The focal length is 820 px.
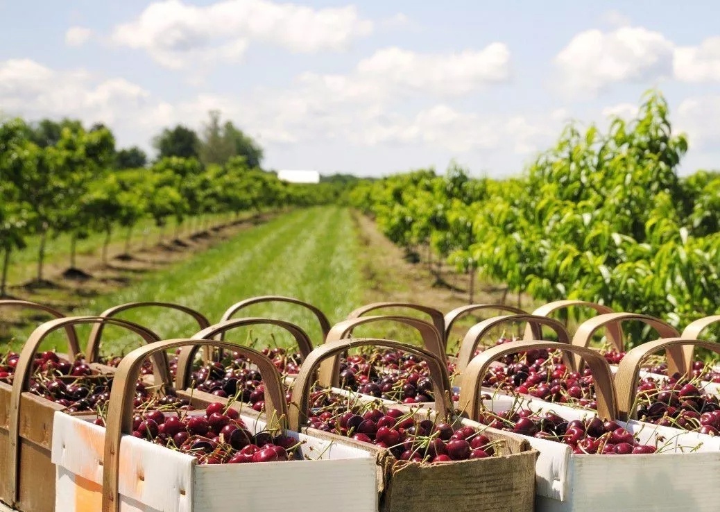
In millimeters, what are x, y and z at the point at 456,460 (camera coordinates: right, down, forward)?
(286, 603, 2406)

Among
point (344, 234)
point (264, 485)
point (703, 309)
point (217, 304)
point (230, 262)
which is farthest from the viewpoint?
point (344, 234)

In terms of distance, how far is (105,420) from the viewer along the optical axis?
2.60 m

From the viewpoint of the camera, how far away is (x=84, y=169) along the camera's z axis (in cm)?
1969

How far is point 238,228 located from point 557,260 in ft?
132

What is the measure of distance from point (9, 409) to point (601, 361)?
221 cm

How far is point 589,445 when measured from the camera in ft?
8.57

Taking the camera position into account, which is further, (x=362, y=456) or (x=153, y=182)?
(x=153, y=182)

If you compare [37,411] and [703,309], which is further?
[703,309]

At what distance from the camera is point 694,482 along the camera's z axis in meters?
2.54

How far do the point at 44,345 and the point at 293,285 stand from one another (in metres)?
8.71

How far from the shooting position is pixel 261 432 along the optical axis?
262 cm

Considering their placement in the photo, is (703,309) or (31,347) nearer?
(31,347)

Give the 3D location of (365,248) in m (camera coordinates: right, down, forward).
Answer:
(0.20, -0.31, 31.55)

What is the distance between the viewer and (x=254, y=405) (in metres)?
3.04

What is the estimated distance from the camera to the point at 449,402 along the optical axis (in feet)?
8.98

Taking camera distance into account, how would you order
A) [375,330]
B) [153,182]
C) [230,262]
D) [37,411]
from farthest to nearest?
[153,182], [230,262], [375,330], [37,411]

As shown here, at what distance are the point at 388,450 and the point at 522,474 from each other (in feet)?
1.38

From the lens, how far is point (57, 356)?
12.2 ft

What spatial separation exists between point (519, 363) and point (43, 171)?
15.2 metres

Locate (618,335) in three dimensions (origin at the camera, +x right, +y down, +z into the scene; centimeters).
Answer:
(136, 42, 429)

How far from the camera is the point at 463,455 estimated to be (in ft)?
8.01

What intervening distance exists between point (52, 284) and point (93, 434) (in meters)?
17.1
